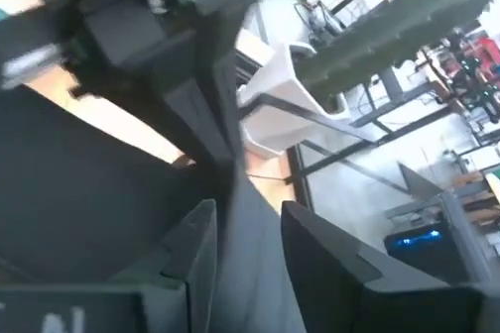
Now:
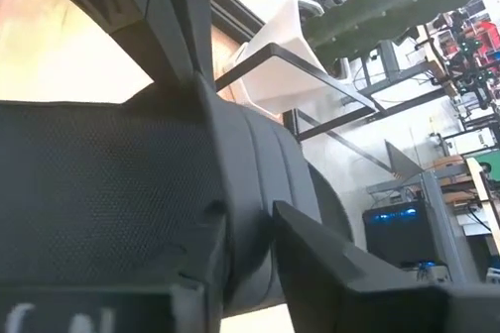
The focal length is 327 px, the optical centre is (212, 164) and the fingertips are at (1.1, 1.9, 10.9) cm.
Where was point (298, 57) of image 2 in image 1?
[289, 104]
